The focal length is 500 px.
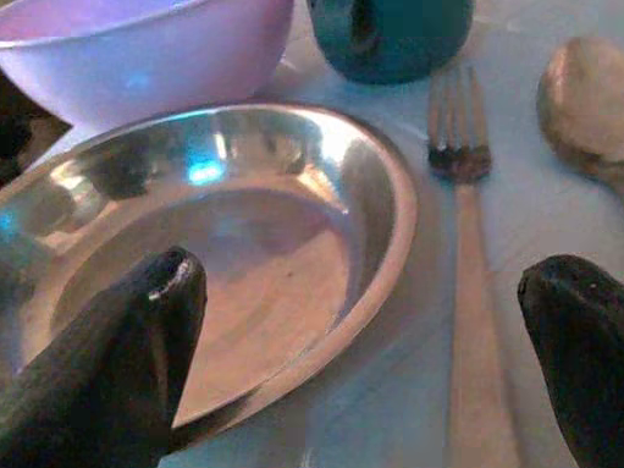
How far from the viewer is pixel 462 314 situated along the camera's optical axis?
12.9cm

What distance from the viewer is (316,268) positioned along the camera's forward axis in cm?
15.4

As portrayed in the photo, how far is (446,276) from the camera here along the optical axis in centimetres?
14.1

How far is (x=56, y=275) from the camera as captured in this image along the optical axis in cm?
17.6

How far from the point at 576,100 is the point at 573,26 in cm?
12.3

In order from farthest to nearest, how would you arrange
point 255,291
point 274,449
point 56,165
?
point 56,165
point 255,291
point 274,449

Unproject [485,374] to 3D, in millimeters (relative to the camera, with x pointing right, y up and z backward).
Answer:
(41, -33, -115)

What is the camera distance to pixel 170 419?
8.5 centimetres

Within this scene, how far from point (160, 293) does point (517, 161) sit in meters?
0.143

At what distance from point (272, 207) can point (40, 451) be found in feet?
0.430

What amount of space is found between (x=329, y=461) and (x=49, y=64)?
0.565 ft

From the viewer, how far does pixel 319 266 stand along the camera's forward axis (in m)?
0.153

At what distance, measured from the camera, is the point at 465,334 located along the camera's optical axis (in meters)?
0.124

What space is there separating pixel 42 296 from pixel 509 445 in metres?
0.152

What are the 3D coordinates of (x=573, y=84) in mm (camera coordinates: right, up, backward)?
(90, 51, -169)

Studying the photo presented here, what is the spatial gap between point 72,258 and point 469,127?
156 millimetres

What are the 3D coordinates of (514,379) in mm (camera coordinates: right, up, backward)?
(47, -34, -113)

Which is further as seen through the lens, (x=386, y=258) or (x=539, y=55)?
(x=539, y=55)

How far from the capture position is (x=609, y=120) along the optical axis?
16.0 cm

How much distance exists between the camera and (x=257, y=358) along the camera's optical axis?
0.132 metres

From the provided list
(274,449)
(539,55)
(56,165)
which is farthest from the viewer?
(539,55)

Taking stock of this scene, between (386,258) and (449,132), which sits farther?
(449,132)

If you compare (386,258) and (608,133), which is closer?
(386,258)
